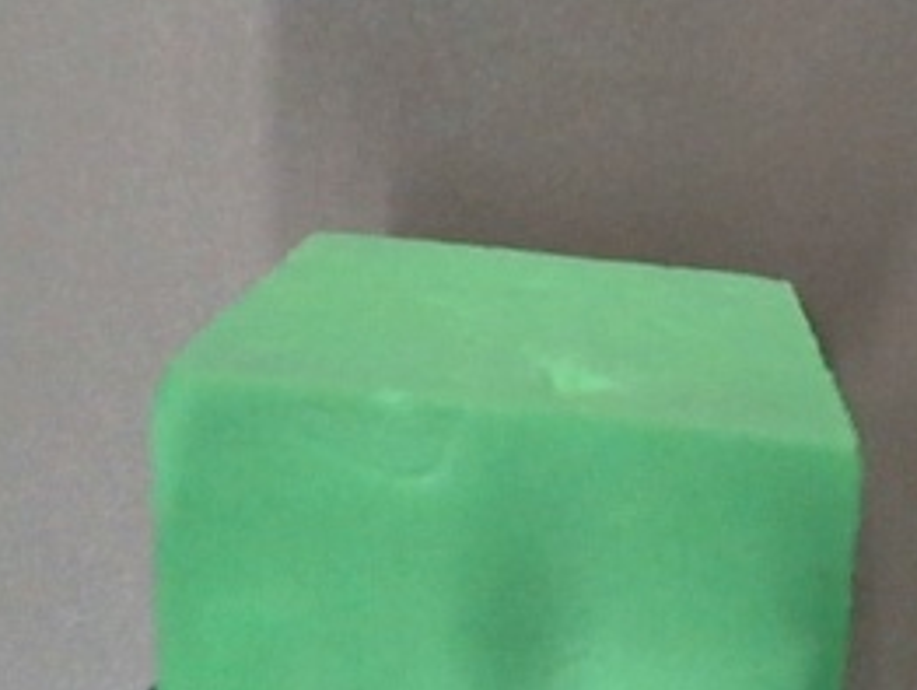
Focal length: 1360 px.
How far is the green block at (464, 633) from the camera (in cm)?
11.7
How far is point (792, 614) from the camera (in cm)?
11.5
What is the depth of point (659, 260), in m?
0.192
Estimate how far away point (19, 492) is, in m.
0.199
